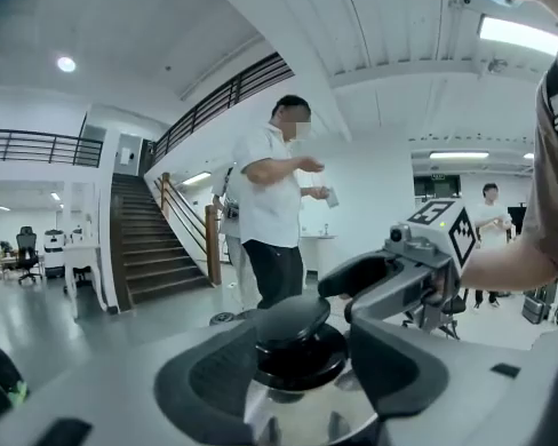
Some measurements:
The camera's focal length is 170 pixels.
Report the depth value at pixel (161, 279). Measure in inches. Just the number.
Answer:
87.8
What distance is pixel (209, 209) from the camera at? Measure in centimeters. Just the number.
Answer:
264.8
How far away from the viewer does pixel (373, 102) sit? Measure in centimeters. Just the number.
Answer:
192.7
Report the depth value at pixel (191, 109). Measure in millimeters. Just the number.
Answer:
3575
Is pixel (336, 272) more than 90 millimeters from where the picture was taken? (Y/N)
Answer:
Y
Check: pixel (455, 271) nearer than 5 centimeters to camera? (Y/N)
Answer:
N
